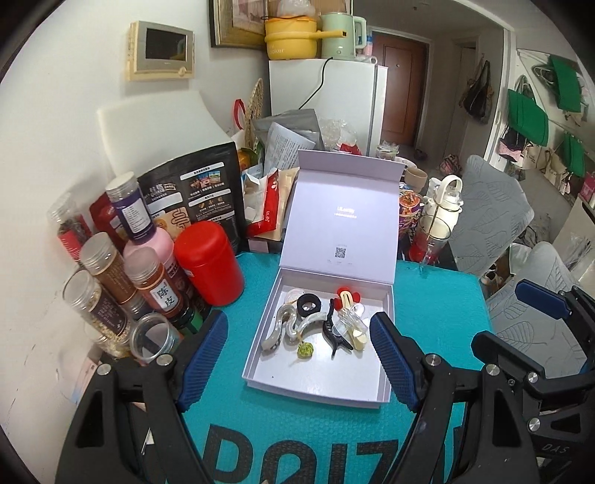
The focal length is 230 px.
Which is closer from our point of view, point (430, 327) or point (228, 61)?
point (430, 327)

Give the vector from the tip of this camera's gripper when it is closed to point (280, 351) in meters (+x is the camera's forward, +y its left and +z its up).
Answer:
(0.242, 0.026, -0.140)

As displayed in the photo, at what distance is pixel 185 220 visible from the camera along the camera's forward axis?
1.334 ft

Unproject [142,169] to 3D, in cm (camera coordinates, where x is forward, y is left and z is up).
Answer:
(37.1, 31.7, 17.0)

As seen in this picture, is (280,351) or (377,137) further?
(377,137)

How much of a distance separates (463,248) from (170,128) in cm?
99.7

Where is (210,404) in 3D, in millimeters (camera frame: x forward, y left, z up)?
(300, 143, -256)

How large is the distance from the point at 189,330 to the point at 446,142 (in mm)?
3308

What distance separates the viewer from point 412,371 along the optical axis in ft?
0.22

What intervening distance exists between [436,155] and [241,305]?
3.37 meters

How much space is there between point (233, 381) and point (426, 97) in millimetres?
3995

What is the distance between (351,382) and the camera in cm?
32.9

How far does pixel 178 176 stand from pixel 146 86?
0.26 m

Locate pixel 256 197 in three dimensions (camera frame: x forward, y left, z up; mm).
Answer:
(493, 87, 119)

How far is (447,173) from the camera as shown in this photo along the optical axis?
192.5 centimetres

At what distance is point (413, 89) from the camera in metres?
2.62

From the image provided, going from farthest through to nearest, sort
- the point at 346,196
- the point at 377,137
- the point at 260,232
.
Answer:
the point at 377,137 > the point at 260,232 > the point at 346,196

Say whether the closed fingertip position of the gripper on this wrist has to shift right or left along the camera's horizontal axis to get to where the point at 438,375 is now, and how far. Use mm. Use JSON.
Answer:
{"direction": "right", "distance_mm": 50}

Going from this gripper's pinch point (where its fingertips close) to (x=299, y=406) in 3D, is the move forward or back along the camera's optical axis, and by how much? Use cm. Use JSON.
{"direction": "forward", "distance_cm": 17.5}

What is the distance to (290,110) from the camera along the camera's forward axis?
52.5cm

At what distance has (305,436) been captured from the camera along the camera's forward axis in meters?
0.27

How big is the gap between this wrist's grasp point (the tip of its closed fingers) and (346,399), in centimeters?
22.8

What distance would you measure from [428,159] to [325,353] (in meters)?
3.50

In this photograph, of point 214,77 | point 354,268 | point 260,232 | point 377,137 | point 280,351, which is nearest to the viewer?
point 280,351

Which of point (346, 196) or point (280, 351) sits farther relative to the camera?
point (346, 196)

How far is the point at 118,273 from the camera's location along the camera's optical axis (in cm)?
25.7

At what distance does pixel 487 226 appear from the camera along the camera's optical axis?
0.59m
